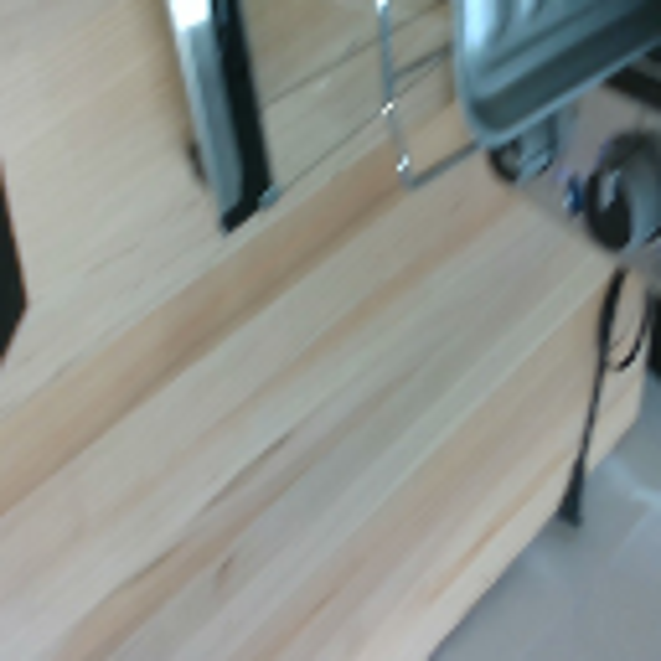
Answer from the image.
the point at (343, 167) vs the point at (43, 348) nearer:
the point at (43, 348)
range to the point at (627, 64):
31 centimetres
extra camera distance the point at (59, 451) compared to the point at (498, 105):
6 centimetres
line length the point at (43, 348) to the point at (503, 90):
22 centimetres
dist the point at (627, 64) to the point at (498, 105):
9 centimetres
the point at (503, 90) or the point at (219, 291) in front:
the point at (503, 90)
